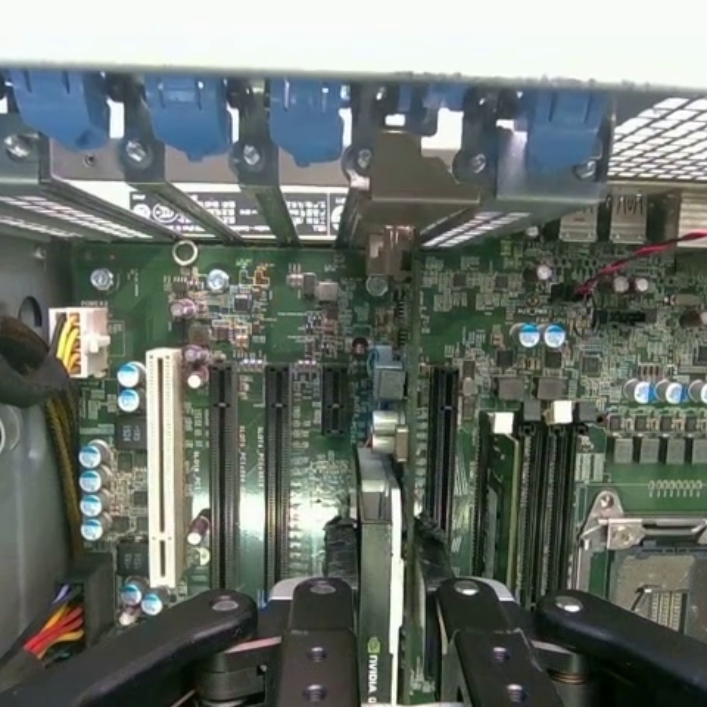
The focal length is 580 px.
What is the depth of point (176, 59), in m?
0.06
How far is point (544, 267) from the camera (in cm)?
20.5
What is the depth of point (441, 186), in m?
0.11
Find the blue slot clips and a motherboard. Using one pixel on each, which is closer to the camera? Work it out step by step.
Blue slot clips: pixel (192, 111), depth ≈ 8.9 cm
Motherboard: pixel (324, 315), depth ≈ 21.5 cm
Compare the depths: 8.9 < 21.5
Closer: blue slot clips
